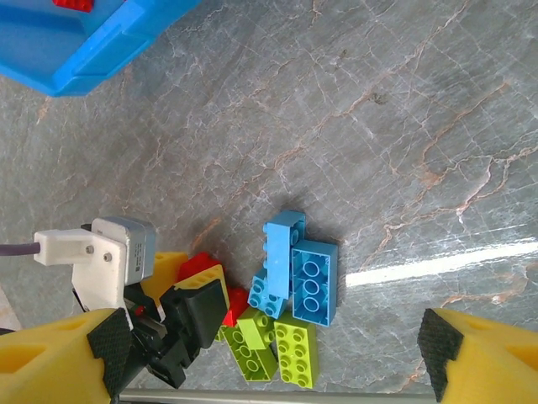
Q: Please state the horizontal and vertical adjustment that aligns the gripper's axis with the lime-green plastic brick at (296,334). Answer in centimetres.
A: It's 2.0cm right and 15.6cm down.
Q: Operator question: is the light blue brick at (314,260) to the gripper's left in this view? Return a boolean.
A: False
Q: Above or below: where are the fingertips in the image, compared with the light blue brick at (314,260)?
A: The fingertips appear below the light blue brick at (314,260) in the image.
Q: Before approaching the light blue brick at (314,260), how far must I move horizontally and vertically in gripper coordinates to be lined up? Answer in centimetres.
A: You'd move 3.2cm right and 8.0cm down.
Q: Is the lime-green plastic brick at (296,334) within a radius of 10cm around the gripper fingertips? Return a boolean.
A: False
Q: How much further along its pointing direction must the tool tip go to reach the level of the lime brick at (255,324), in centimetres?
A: 14.1cm or so.
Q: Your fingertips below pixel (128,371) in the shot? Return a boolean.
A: False.
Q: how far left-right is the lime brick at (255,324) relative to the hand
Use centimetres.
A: Roughly 1.6cm left for the lime brick at (255,324).
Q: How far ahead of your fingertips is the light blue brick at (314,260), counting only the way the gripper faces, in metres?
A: Roughly 0.138m ahead of the tips.
